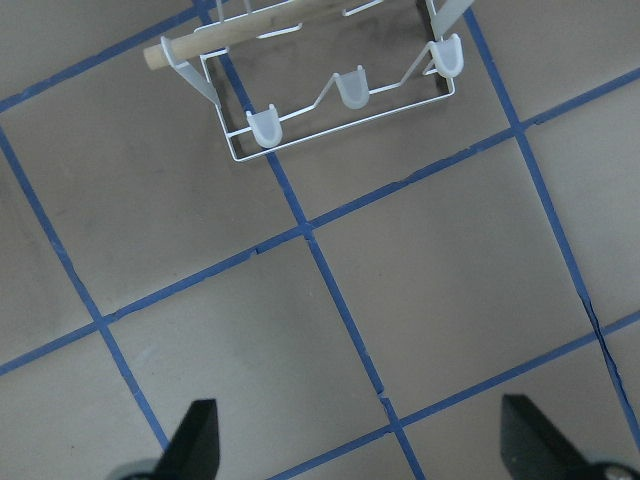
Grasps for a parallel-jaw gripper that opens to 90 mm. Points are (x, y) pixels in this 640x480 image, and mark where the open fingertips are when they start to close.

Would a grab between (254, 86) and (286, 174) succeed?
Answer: Yes

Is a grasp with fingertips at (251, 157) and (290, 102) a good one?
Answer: Yes

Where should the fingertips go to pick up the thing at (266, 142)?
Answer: [[243, 140], [296, 122]]

